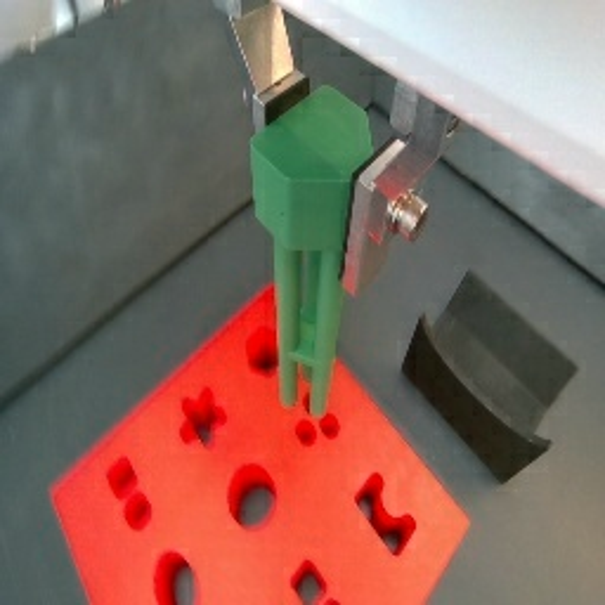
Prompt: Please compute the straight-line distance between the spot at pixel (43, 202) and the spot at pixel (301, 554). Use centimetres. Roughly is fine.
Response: 35

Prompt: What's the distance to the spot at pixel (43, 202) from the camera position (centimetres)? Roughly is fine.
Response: 37

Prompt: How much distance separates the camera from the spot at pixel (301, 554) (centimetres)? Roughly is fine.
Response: 26

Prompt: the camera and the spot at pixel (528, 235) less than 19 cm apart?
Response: no

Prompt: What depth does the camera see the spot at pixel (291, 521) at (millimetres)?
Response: 272

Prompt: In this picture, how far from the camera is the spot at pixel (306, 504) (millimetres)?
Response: 277

